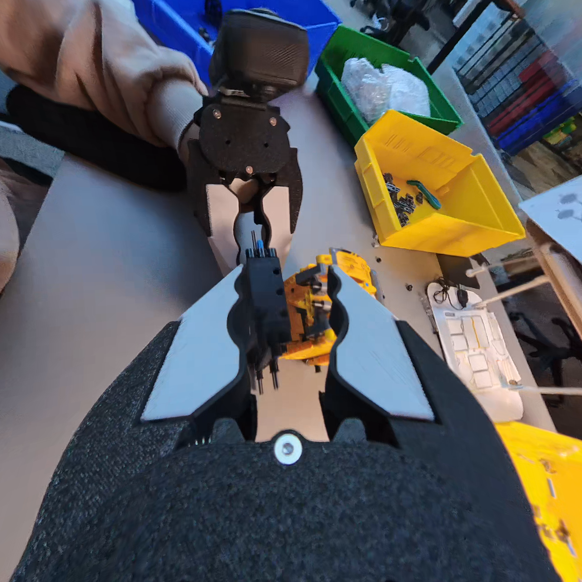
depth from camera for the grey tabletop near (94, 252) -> 227 mm
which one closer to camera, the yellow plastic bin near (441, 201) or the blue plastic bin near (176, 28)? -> the blue plastic bin
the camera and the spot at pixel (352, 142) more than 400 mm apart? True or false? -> true
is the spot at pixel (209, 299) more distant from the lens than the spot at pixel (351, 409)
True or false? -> true
